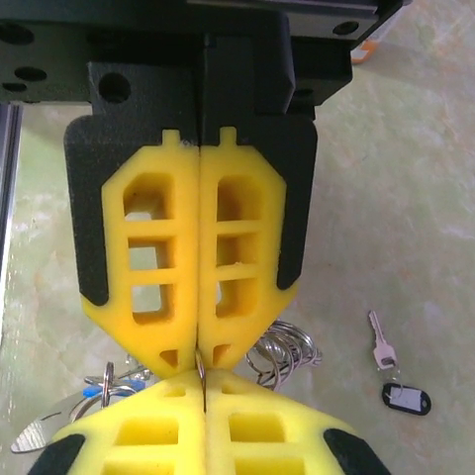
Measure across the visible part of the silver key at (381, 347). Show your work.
Real span: about 5.3 cm
Edge pixels: (370, 312), (389, 368)
Span in pixels = sqrt((389 - 370)^2 + (368 - 312)^2) = 59 px
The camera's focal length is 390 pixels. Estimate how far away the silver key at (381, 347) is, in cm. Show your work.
Depth = focal length * real span / span in pixels = 390 * 5.3 / 59 = 35.0 cm
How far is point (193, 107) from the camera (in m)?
0.079
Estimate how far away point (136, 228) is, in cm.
8.1
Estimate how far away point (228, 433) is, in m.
0.064
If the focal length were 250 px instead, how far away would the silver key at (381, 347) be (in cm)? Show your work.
Depth = focal length * real span / span in pixels = 250 * 5.3 / 59 = 22.5 cm
